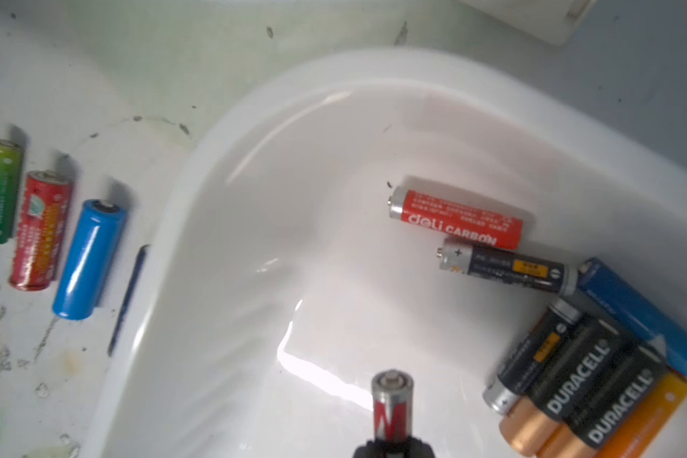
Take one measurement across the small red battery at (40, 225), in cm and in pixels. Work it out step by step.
Physical size ≈ 5.1 cm
Endpoints: (28, 290), (51, 172)
Size in the image = sqrt((51 - 28)^2 + (290 - 172)^2) = 120 px
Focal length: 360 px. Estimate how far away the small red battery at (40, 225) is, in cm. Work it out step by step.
Distance from the camera = focal length * physical size / size in the image = 360 * 5.1 / 120 = 15.3 cm
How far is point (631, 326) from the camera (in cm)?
11.4
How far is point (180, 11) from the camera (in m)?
0.14
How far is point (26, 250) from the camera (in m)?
0.16
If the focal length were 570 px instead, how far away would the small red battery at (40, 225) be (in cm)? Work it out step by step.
Distance from the camera = focal length * physical size / size in the image = 570 * 5.1 / 120 = 24.2 cm
